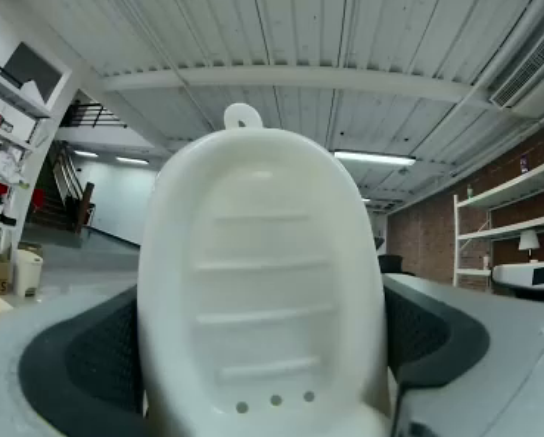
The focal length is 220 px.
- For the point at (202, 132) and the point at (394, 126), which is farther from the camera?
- The point at (202, 132)
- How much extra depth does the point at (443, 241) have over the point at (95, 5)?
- 8.3 feet
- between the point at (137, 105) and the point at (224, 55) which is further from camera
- The point at (137, 105)
